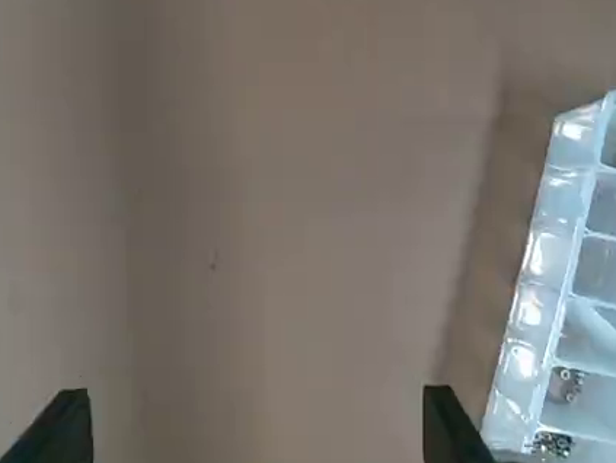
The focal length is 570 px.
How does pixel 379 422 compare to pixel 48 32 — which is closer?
pixel 48 32

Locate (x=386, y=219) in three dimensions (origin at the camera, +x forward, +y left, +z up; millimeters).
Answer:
(564, -78, 13)

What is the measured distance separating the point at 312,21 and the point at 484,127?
201mm

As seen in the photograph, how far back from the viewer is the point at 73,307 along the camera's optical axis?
0.550 metres

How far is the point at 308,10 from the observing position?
0.542 m

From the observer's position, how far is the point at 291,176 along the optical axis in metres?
0.554

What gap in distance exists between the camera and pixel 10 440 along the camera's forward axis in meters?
0.557

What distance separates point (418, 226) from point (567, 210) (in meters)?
0.136

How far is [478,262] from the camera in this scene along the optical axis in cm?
57.5

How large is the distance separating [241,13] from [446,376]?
0.415 meters

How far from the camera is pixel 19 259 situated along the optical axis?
54.2 centimetres

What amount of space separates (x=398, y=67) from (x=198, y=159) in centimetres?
21.7

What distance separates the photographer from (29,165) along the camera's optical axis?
535 millimetres

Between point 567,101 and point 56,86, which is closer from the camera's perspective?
point 56,86

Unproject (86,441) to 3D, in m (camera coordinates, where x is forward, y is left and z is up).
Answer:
(0.142, 0.055, -0.052)

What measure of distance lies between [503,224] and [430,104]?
142mm

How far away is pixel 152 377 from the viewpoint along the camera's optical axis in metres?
0.561

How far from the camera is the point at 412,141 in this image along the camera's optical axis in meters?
0.560

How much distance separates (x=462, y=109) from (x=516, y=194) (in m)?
0.101

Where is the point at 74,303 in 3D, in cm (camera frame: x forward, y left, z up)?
(55.0, 22.8, -7.0)
